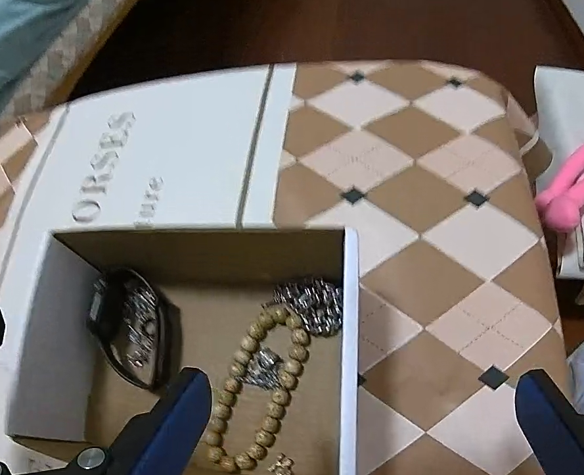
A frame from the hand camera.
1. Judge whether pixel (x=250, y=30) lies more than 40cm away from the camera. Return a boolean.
True
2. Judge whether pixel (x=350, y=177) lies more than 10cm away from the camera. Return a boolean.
True
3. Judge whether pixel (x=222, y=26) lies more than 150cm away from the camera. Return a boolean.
False
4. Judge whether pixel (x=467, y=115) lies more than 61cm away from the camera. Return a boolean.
False
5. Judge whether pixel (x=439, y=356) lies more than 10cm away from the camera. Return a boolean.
True
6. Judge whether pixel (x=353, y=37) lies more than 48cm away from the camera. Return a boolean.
True
